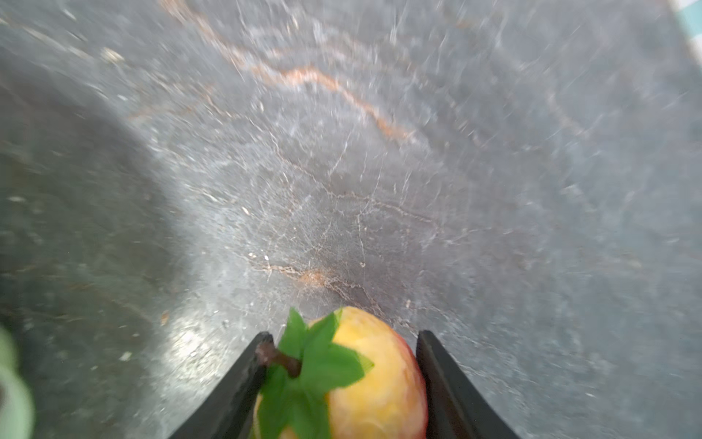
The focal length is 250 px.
Relative to the camera, the surface at (621, 382) sits at a depth of 0.212 m.
The depth of the surface at (429, 168) is 0.168 m.
The depth of the surface at (336, 236) is 0.154 m.
The depth gap between the surface at (306, 314) and the farther surface at (502, 51) is 0.029 m.
The surface at (63, 101) appears at a camera distance of 0.122 m.
Looking through the camera, the surface at (400, 189) is about 0.163 m away.
